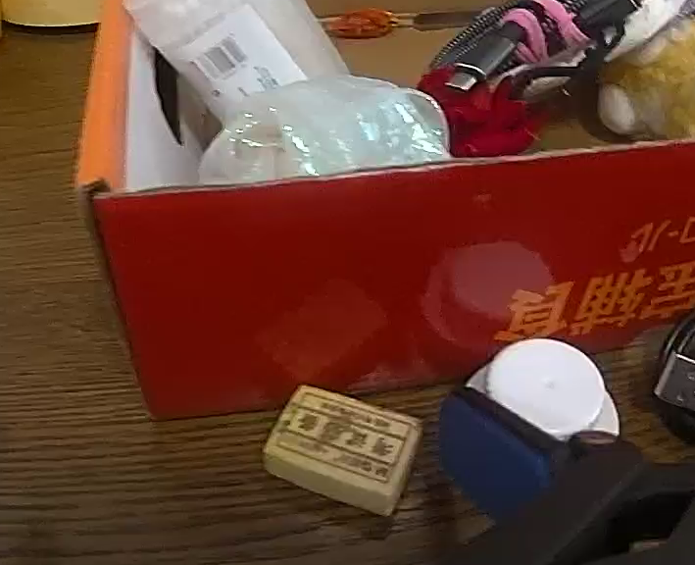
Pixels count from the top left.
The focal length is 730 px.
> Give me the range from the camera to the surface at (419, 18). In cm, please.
35.5 cm
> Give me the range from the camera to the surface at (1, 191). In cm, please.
25.3 cm
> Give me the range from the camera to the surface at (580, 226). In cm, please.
15.6 cm
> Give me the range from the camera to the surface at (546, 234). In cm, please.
15.5 cm
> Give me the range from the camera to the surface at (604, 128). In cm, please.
28.3 cm
